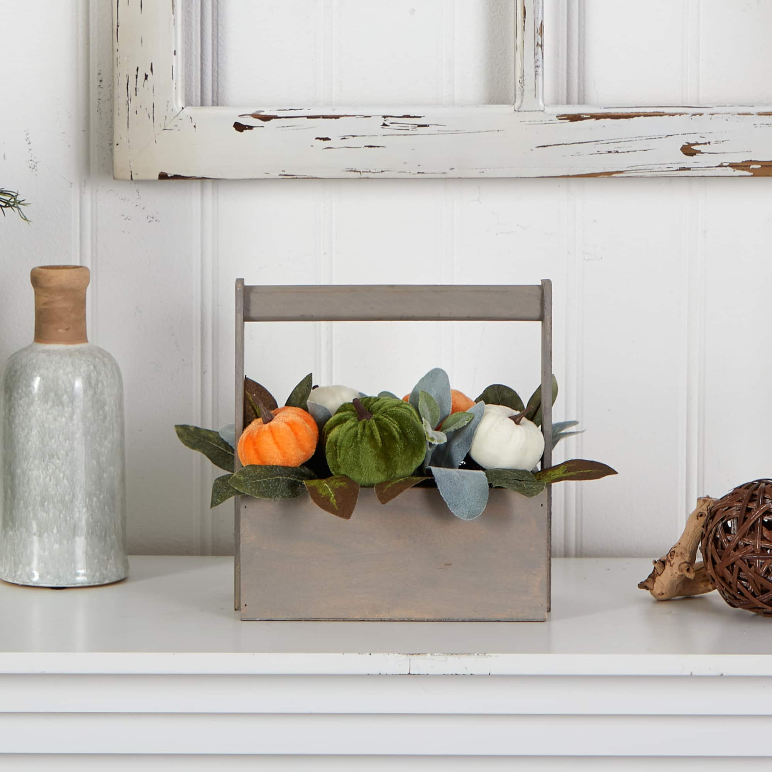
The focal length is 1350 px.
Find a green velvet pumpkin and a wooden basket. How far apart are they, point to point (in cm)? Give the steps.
Green velvet pumpkin: pixel (374, 440), depth ≈ 108.7 cm
Wooden basket: pixel (410, 524), depth ≈ 111.7 cm
Difference across the image ≈ 7.7 cm
Depth difference = 111.7 - 108.7 = 3.0 cm
Straight-line distance = √(difference across the image² + depth difference²) = √(7.7² + 3.0²) = 8.3 cm
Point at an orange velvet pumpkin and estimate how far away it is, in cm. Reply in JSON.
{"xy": [279, 438], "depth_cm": 110.6}
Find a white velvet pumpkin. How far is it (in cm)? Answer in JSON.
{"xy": [506, 441], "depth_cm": 111.6}
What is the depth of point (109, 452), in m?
1.230
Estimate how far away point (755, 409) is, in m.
1.405
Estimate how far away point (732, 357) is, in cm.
140.0
